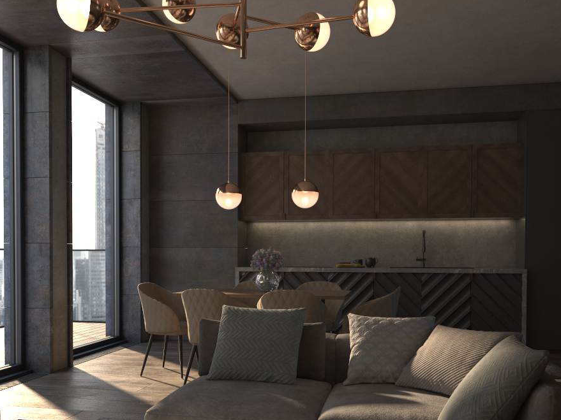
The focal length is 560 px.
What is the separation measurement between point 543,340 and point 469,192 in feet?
6.23

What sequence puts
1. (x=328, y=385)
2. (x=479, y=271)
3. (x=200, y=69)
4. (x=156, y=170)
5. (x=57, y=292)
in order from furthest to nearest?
(x=156, y=170) → (x=479, y=271) → (x=200, y=69) → (x=57, y=292) → (x=328, y=385)

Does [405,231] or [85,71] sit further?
[405,231]

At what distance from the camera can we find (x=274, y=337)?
3145 millimetres

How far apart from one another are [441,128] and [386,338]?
4666 mm

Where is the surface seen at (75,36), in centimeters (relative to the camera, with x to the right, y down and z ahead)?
(-179, -151, 509)

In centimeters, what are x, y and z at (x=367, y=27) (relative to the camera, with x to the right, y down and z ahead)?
(39, -81, 263)

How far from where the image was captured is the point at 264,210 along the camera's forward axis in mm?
7220

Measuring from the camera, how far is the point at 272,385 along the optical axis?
2.97 metres

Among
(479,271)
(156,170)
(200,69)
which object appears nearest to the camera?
(200,69)

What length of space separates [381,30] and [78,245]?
4.57m

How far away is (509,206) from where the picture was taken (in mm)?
6662

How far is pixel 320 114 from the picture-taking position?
7.04m

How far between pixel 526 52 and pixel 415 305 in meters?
2.88

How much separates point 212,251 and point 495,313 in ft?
11.4

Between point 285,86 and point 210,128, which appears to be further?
point 210,128

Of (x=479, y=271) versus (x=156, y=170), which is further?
(x=156, y=170)

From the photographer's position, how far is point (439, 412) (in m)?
2.50

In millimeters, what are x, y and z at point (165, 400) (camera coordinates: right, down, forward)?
(-580, 960, 2755)

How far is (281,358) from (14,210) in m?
3.29

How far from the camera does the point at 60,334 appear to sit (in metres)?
5.28

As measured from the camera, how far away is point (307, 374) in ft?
10.6

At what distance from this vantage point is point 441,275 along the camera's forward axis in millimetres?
6521
